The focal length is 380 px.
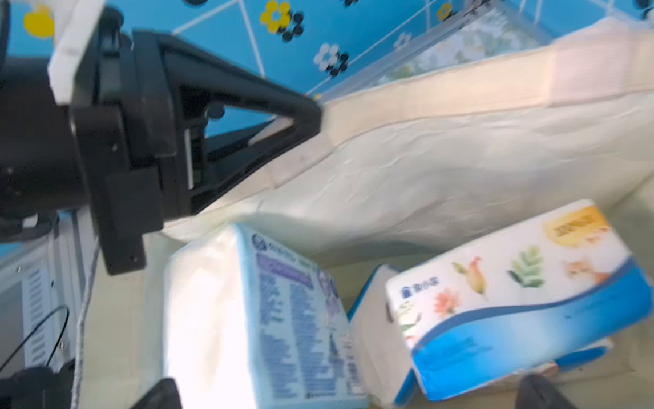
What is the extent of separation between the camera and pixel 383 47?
2.200ft

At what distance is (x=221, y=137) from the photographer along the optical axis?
7.81 inches

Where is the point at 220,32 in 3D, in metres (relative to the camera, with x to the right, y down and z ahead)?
(-0.146, -0.224, 0.523)

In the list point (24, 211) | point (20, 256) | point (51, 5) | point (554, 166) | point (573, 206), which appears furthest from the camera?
point (20, 256)

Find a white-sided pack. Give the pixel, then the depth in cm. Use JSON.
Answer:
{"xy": [262, 337], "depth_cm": 20.0}

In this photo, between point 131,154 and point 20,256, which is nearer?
point 131,154

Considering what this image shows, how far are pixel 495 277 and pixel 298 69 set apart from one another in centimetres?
49.6

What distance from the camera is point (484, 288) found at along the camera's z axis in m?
0.218

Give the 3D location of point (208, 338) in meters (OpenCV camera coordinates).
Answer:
(-0.059, 0.063, 0.200)

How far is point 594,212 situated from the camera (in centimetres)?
22.1

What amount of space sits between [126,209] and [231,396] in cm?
9.7

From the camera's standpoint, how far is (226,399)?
0.606ft

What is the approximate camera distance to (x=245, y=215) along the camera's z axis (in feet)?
0.756

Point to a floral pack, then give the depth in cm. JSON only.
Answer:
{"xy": [517, 296], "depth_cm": 21.3}

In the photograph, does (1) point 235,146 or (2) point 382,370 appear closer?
(1) point 235,146

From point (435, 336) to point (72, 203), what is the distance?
7.31 inches

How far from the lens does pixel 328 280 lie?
0.987 feet

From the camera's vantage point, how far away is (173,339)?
207 mm

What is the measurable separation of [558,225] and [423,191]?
3.43 inches
